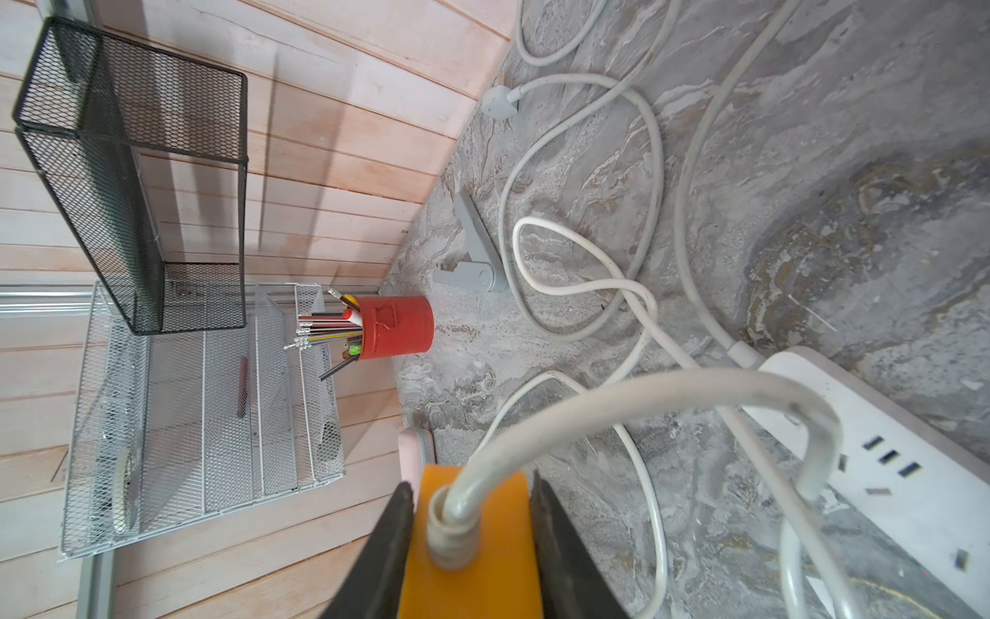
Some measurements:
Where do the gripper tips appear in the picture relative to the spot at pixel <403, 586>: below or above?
The gripper tips appear above the spot at pixel <403, 586> in the picture.
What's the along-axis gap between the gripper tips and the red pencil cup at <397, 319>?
39.9 centimetres from the fingertips.
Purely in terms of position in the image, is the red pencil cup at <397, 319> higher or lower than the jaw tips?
In the image, the red pencil cup at <397, 319> appears higher than the jaw tips.
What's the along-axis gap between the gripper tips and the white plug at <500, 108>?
36.5 centimetres from the fingertips.
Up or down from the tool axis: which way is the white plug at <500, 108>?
In the tool frame, the vertical direction toward the white plug at <500, 108> is up.
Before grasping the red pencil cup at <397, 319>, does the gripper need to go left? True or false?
True.
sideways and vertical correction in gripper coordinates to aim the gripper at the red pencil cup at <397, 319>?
It's 12.3 centimetres left and 16.4 centimetres down in the gripper's frame.
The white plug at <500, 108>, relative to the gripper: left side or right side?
I'm going with right.
